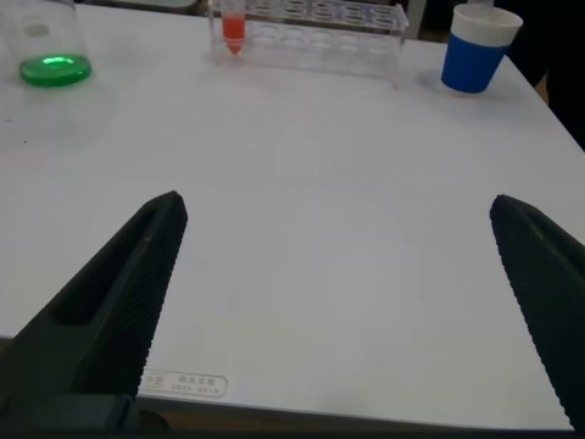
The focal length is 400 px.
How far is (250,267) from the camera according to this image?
281mm

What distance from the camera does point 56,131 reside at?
0.387 metres

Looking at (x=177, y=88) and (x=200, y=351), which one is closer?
(x=200, y=351)

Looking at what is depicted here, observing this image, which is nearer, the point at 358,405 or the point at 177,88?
the point at 358,405

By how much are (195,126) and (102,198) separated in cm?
12.7

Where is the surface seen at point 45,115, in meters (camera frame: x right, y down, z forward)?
(-0.248, -0.105, 0.407)

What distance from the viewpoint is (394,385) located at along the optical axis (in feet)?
0.739

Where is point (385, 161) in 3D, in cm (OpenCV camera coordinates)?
(9.2, -5.7, 38.6)

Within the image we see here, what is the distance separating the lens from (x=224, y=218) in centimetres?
31.5

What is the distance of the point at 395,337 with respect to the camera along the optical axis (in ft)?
0.814

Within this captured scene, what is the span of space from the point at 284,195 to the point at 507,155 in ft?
0.816

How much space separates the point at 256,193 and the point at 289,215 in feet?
0.126

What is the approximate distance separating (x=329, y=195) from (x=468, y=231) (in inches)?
4.71

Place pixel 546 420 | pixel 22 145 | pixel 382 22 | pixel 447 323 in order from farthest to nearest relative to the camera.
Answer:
pixel 382 22 → pixel 22 145 → pixel 447 323 → pixel 546 420

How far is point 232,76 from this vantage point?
498 millimetres

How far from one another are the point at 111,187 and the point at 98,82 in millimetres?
199

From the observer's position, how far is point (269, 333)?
0.805 ft

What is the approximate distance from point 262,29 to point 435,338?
430 millimetres

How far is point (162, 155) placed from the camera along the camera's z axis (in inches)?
14.59

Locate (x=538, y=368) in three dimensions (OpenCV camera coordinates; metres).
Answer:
(0.153, 0.093, 0.237)

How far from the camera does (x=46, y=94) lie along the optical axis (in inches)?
17.20

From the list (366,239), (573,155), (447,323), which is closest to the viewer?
(447,323)
